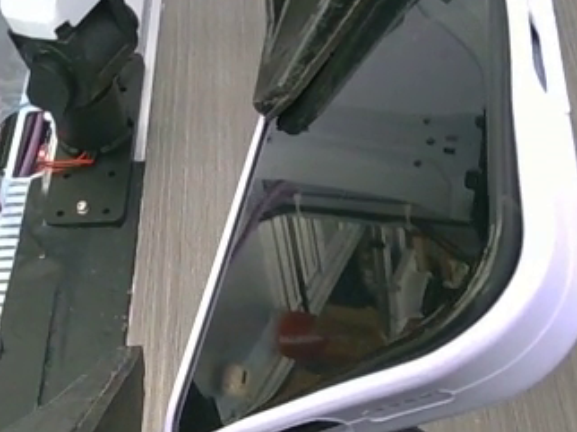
The phone at pixel (400, 284) sits on which side of the fingers, left or right? Format: JSON
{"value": "right"}

